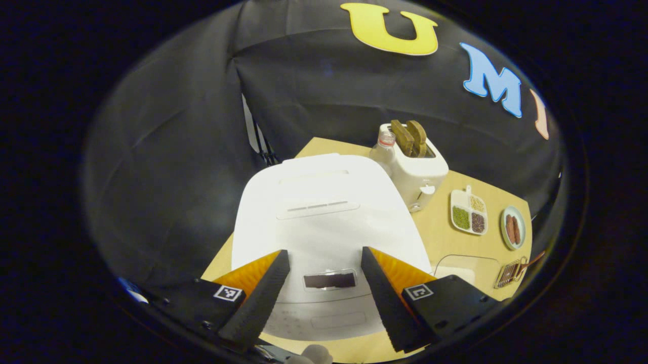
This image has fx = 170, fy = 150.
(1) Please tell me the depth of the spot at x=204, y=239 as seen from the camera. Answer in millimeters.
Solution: 591 millimeters.
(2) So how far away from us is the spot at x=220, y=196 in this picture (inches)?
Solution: 24.1 inches.
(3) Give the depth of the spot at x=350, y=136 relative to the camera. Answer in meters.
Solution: 0.594 meters.
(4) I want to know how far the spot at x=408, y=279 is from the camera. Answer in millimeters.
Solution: 76 millimeters.
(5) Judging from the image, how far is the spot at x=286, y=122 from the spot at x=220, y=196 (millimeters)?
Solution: 469 millimeters.
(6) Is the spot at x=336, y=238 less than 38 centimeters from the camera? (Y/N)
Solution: Y.
